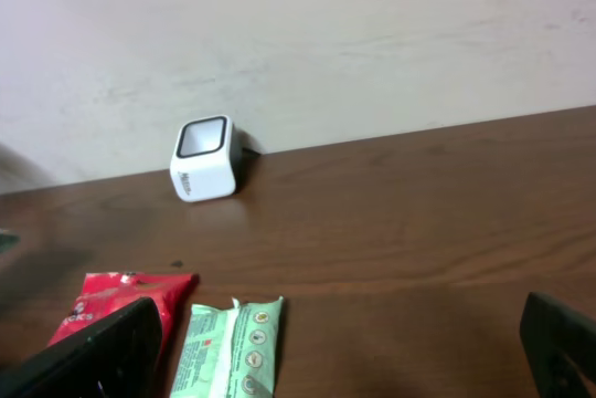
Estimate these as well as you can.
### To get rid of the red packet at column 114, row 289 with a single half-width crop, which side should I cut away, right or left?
left

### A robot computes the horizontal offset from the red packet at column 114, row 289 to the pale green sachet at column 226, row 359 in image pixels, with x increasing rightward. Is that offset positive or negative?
positive

